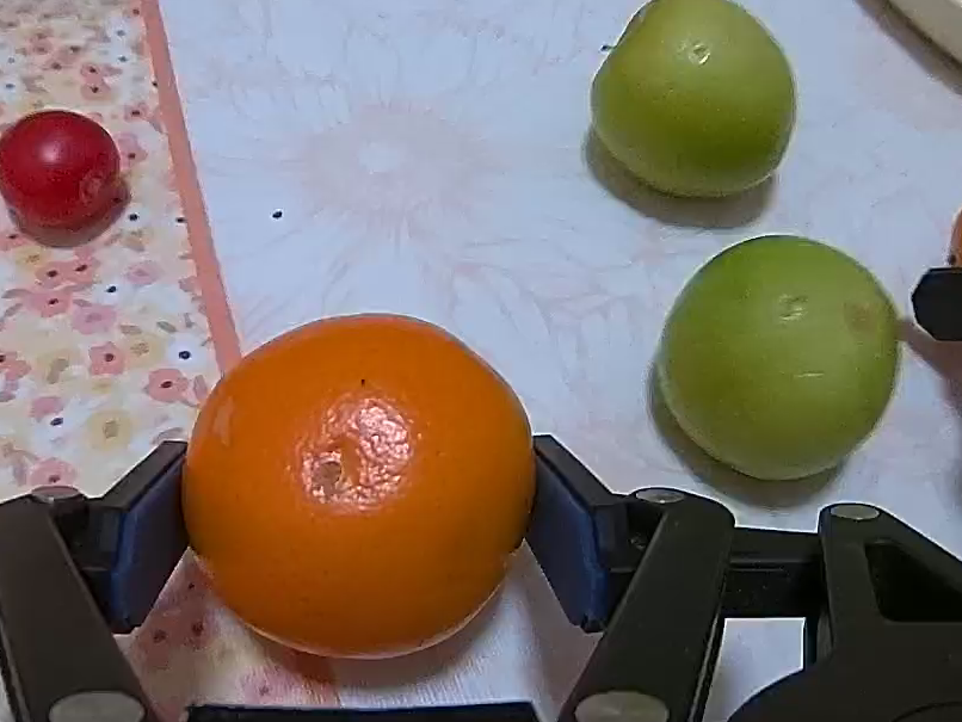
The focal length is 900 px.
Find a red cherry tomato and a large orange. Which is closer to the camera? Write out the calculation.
Red cherry tomato: pixel (57, 165), depth: about 20.6 cm
Large orange: pixel (356, 488), depth: about 12.1 cm
Comparison: 12.1 < 20.6
Answer: large orange
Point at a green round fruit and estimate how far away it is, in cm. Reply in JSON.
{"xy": [779, 338], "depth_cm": 15.6}
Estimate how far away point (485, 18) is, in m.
0.278
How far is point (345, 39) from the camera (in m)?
0.269
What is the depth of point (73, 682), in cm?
6.7
